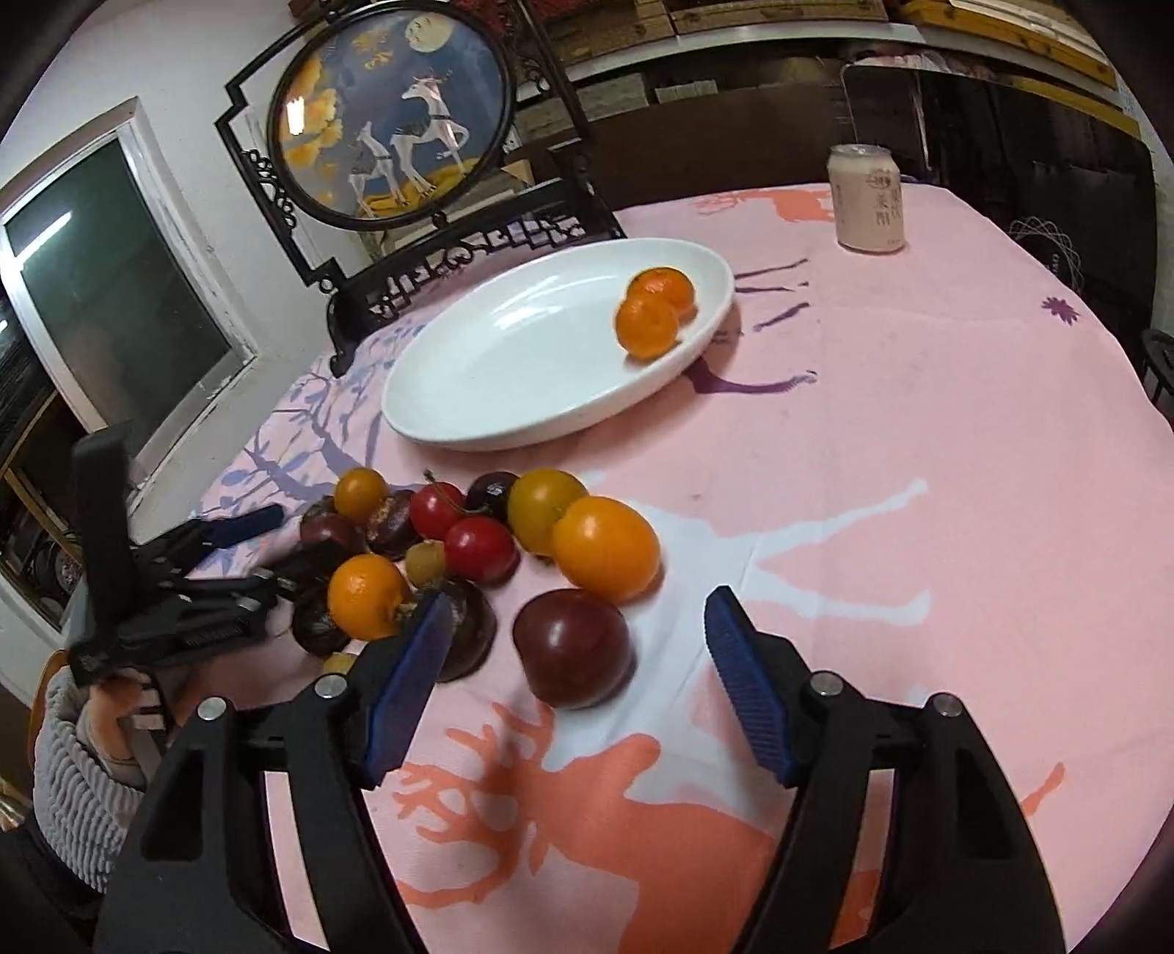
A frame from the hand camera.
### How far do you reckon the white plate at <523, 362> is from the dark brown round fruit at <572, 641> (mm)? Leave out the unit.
232

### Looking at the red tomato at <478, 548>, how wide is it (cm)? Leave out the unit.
3.1

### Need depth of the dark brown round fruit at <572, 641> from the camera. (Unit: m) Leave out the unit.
0.128

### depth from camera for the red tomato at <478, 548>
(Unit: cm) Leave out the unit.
18.1

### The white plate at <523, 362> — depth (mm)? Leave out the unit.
315

